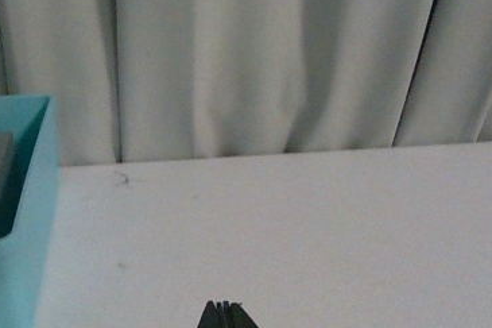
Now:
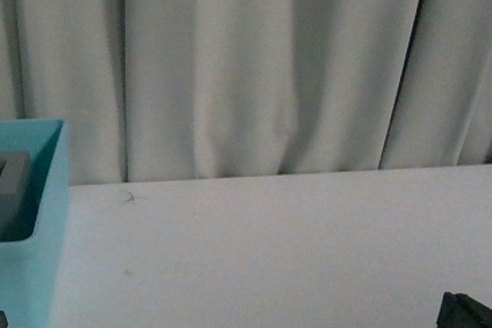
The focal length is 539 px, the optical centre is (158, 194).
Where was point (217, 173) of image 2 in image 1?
[219, 151]
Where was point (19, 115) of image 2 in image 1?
[1, 91]
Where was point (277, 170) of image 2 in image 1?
[283, 147]
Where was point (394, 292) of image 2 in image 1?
[414, 286]
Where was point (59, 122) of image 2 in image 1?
[45, 99]
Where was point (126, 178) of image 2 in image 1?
[119, 158]
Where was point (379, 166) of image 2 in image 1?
[394, 142]
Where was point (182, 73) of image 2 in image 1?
[180, 43]
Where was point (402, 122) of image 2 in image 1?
[420, 96]
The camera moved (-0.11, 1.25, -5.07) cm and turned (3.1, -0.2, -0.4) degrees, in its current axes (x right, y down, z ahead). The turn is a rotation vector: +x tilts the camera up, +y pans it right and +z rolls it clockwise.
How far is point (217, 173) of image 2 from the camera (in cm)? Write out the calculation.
Match in image 1: (219, 151)
Lens distortion: small
Corrected for the turn = (219, 151) rotated by (-3.1, 0.2, 0.4) degrees = (221, 181)
Disparity in y = 181 - 173 = 8 px, too small to triangulate
Estimated depth: about 69.4 cm
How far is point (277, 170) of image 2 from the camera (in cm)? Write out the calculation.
Match in image 1: (283, 147)
Lens distortion: small
Corrected for the turn = (283, 147) rotated by (-3.1, 0.2, 0.4) degrees = (285, 177)
Disparity in x = 285 - 277 = 8 px, too small to triangulate
Estimated depth: about 70.0 cm
